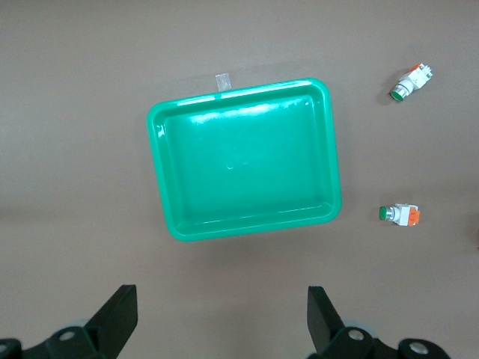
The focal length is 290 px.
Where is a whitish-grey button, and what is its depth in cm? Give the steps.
Position in the image: (402, 215)
Edges: (399, 204), (399, 225)
Size in pixels = 225 − 204 = 21 px
Real size ≈ 4.1 cm
Distance = focal length × real size ÷ size in pixels = 290 × 4.1 ÷ 21 = 56.6 cm
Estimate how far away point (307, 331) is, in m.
0.64
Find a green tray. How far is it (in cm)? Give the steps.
Position in the image: (159, 127)
Edges: (154, 165), (335, 140)
Size in pixels = √((335 − 154)² + (165 − 140)²) = 183 px
Real size ≈ 34.3 cm
Distance = focal length × real size ÷ size in pixels = 290 × 34.3 ÷ 183 = 54.4 cm
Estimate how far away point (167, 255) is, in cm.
62.2
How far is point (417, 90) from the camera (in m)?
0.54
